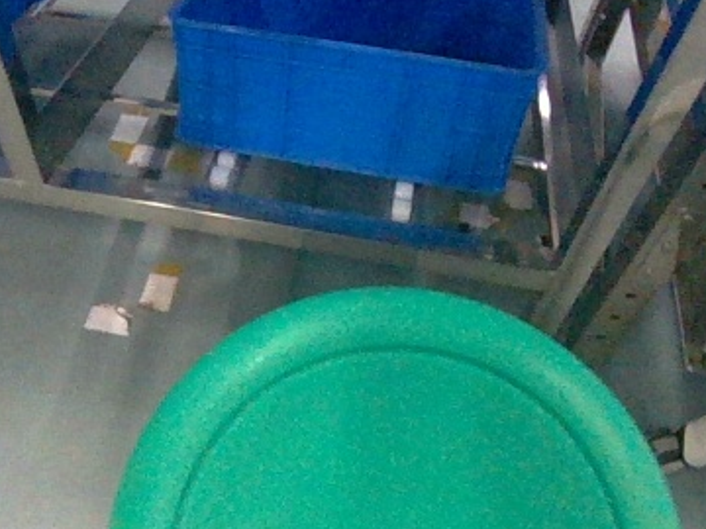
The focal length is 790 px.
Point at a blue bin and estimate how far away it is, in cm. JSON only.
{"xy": [399, 93], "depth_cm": 88.1}
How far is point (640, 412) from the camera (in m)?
1.097
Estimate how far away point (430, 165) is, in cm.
94.4
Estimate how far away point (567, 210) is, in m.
0.970
